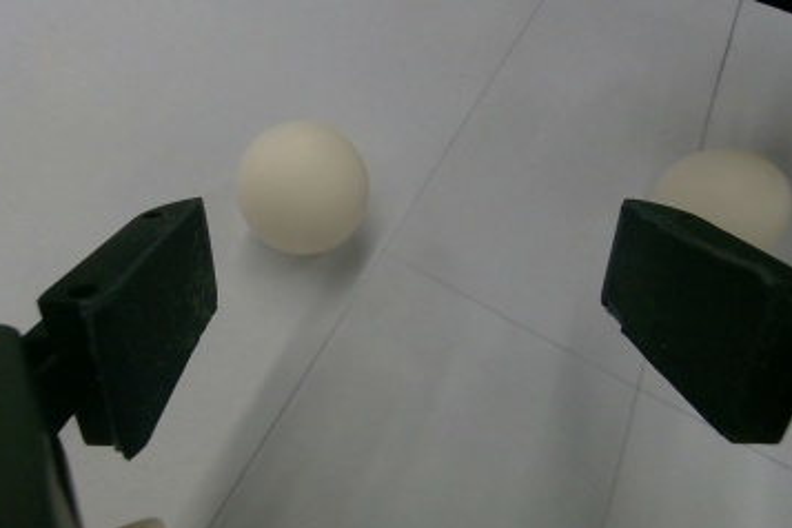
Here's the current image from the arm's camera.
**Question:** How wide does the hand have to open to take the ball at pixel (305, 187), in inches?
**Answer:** 1.5 inches

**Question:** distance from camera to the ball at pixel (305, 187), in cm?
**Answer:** 13.1 centimetres

